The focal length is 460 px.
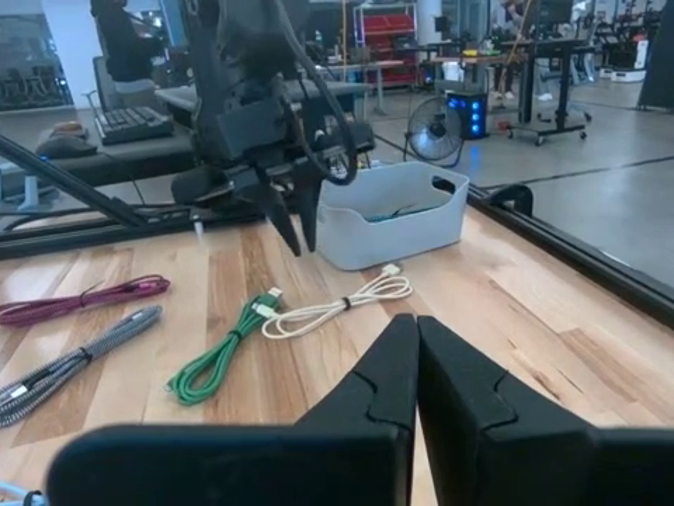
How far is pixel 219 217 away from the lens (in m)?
0.716

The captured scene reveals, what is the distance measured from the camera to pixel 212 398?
36.9 cm

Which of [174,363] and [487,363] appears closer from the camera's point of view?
[487,363]

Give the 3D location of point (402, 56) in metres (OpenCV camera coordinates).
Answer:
(0.686, -2.032, 4.741)

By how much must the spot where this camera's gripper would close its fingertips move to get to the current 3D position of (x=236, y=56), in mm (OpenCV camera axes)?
(-94, -168, 248)

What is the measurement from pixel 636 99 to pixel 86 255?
6584 mm

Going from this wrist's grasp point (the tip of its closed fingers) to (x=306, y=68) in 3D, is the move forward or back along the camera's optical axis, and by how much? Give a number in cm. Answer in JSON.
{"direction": "forward", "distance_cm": 25.2}

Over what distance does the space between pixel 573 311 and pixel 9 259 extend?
2.374 feet

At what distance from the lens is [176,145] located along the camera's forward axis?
102.9 cm

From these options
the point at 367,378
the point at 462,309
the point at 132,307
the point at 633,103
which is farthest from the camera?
the point at 633,103

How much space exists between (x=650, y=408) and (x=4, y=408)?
479 millimetres

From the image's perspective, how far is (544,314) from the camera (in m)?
0.428

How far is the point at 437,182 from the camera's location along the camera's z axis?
64.7 cm

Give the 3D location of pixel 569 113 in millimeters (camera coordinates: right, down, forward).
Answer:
(2683, -1611, 5108)

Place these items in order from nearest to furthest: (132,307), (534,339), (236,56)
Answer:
1. (236,56)
2. (534,339)
3. (132,307)

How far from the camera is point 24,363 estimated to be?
17.17 inches

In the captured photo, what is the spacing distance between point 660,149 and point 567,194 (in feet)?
5.038

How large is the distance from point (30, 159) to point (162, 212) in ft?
0.575

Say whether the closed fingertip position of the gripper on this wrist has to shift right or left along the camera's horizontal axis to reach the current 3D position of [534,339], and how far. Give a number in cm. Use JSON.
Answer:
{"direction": "right", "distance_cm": 15.7}

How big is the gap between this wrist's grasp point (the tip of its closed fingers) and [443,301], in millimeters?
370

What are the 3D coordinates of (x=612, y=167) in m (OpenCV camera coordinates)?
(2.275, -0.700, 3.616)

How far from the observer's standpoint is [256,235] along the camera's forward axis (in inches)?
26.45

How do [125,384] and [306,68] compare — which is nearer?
[306,68]

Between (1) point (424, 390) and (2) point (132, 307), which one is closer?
(1) point (424, 390)

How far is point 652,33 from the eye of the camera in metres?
5.031

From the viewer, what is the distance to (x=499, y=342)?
0.397m

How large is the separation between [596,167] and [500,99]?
6.164 ft
